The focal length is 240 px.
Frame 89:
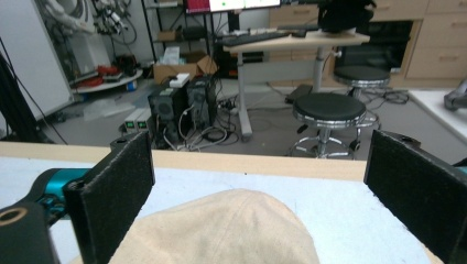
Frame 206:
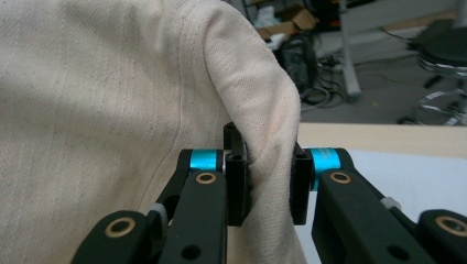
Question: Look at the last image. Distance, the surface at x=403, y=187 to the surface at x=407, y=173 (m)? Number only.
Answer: 0.02

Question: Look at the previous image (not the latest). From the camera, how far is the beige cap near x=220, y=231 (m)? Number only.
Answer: 0.23

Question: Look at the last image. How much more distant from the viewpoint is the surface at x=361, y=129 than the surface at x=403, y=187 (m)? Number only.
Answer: 0.10

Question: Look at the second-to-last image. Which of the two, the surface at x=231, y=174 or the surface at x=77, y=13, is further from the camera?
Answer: surface at x=77, y=13

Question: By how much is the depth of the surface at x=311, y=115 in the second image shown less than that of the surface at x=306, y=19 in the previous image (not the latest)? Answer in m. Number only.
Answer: 0.74

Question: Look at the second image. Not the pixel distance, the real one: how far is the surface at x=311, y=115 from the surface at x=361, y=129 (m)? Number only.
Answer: 1.19

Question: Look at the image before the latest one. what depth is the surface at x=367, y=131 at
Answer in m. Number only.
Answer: 1.65

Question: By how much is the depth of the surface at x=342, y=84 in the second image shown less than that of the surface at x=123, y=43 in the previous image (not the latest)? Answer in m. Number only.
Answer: 1.52

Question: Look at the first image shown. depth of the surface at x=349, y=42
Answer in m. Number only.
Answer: 1.27

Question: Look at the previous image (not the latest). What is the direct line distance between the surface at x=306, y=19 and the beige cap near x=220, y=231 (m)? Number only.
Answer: 2.40

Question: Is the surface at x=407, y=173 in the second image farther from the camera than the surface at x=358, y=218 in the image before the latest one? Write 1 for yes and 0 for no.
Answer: 0

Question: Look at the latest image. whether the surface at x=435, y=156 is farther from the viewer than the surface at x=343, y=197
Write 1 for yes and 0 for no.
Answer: 1

